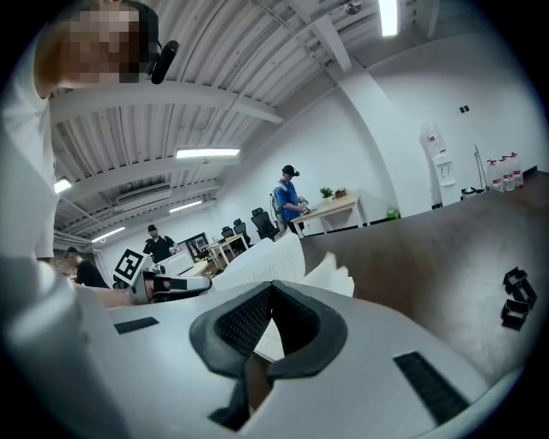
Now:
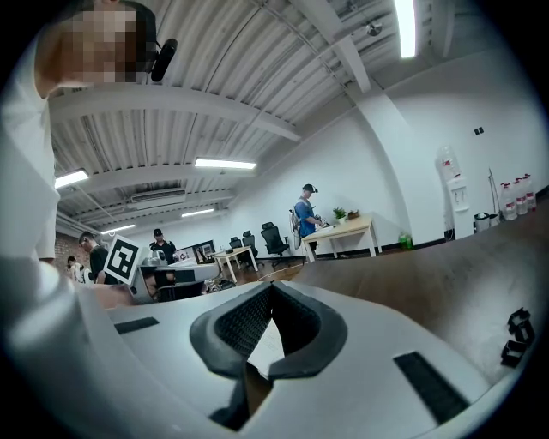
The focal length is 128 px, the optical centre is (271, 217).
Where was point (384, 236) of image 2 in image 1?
[372, 212]
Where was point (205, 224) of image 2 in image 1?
[195, 217]
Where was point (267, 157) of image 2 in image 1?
[250, 142]
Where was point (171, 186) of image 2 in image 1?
[155, 182]
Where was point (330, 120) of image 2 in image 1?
[312, 100]
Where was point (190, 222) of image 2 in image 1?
[179, 217]
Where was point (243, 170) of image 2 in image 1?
[226, 157]
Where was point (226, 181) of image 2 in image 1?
[211, 170]
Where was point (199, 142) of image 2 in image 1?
[179, 134]
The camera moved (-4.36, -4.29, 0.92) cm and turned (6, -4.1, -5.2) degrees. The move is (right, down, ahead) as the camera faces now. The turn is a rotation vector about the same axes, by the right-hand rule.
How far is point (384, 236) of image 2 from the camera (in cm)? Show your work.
Match in image 1: (372, 212)
Lens distortion: too large to triangulate
Depth ≈ 190.7 cm
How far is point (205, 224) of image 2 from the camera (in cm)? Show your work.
Match in image 1: (195, 217)
Lens distortion: too large to triangulate
Depth ≈ 534.8 cm
